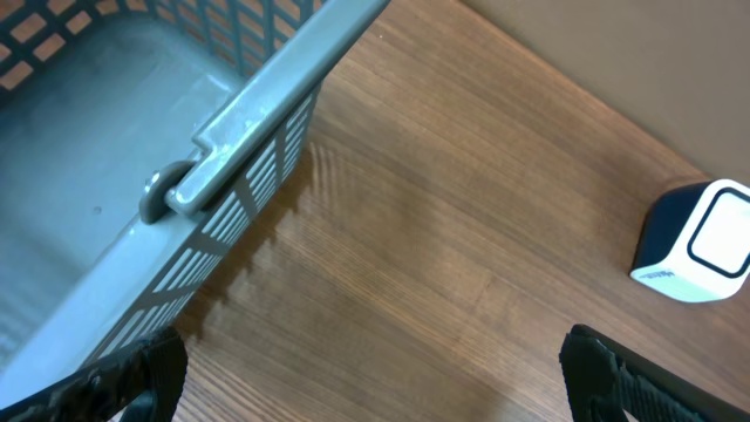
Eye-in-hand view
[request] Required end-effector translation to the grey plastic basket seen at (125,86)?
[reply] left: 23.8cm; up: 2.2cm; forward: 30.4cm
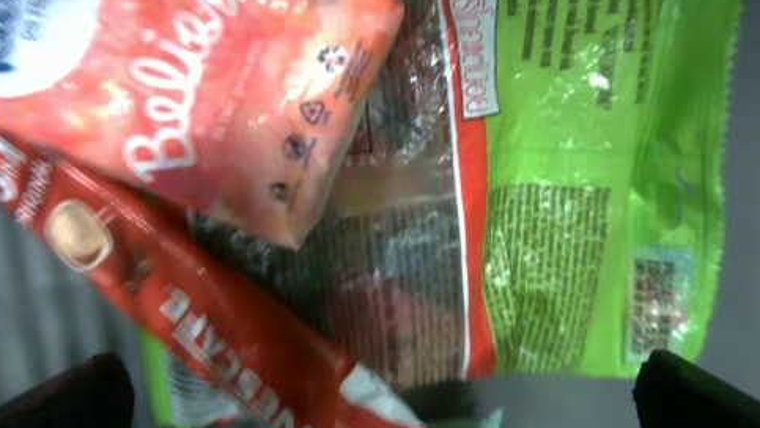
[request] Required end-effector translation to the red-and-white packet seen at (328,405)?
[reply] left: 1.3cm; down: 2.3cm; forward: 1.4cm
